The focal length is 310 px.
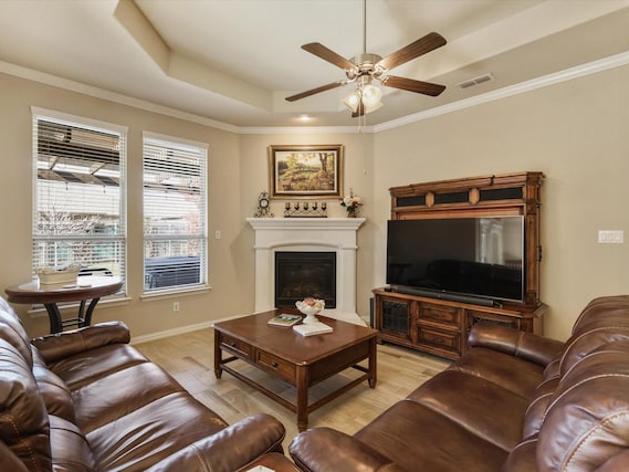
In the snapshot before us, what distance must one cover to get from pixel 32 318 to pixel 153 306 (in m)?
1.12

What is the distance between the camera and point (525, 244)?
305cm

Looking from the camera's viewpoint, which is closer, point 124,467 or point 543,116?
point 124,467

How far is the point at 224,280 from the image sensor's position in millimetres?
4438

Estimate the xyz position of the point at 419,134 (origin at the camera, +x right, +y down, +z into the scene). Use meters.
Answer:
(1.35, -1.32, 4.14)

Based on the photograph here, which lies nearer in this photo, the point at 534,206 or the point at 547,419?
the point at 547,419

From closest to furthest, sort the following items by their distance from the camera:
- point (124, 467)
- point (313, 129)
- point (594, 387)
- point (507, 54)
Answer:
point (594, 387), point (124, 467), point (507, 54), point (313, 129)

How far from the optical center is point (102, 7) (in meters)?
2.15

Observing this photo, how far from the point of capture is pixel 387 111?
158 inches

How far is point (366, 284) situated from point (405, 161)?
1778mm

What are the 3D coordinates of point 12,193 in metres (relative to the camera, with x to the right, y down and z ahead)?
(-2.83, -0.39, 2.83)

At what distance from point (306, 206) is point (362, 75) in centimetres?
239

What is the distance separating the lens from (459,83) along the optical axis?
3276 mm

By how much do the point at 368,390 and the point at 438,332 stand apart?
3.68ft

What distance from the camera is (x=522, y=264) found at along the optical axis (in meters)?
3.00

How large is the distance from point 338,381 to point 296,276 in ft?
6.70

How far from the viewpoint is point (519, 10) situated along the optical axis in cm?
257

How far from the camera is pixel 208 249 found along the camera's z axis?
14.0ft

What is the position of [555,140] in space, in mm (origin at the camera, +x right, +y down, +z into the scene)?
(2335, -926, 3165)

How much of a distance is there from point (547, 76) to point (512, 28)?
2.65 ft

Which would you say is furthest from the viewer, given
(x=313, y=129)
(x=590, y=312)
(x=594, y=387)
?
(x=313, y=129)

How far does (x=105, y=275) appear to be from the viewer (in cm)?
341
